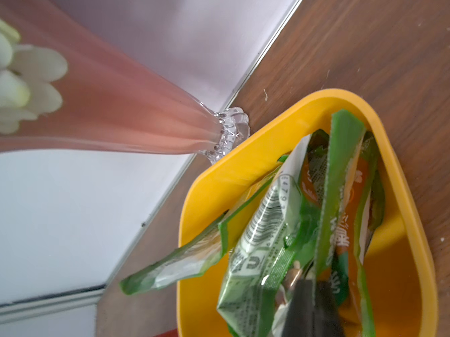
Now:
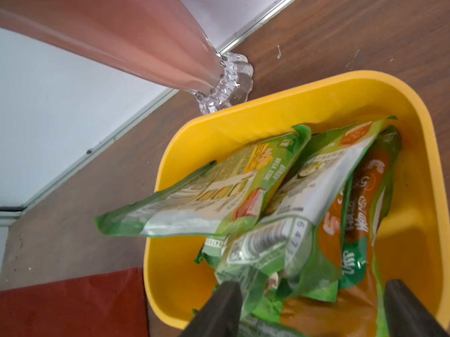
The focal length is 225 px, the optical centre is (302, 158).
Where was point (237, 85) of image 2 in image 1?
[236, 135]
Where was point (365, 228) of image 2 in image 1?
[345, 243]
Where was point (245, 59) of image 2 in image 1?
[240, 110]
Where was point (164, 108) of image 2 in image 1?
[189, 171]
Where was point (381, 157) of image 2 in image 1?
[359, 166]
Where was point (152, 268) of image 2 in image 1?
[183, 318]
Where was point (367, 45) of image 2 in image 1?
[335, 63]
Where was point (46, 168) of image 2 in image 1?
[113, 246]
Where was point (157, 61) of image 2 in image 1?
[162, 136]
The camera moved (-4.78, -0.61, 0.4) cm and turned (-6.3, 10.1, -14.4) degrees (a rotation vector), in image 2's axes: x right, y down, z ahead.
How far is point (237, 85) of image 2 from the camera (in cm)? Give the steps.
Match in image 1: (236, 135)
Lens distortion: small, but non-square pixels can throw off triangulation
Depth ≈ 28.5 cm
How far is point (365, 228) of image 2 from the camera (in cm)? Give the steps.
Match in image 1: (345, 243)
Lens distortion: small, but non-square pixels can throw off triangulation
Depth ≈ 13.4 cm
